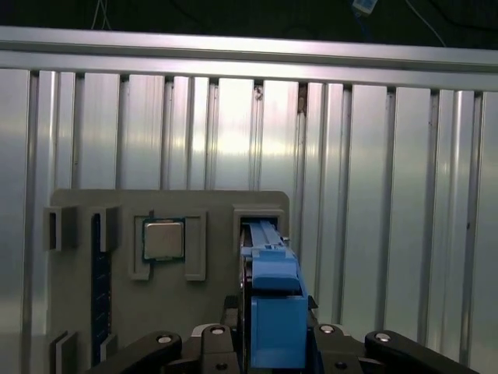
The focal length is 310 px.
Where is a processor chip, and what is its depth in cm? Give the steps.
Position in the image: (164, 239)
Opposite edges: (144, 240), (184, 240)
Size in pixels = 184 - 144 = 40 px
True size ~ 3.2 cm
Distance = focal length * true size / size in pixels = 310 * 3.2 / 40 = 24.8 cm
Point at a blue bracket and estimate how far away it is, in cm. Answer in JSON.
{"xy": [278, 328], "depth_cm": 11.5}
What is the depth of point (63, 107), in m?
0.275
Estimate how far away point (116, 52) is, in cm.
27.6
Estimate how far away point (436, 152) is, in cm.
28.0
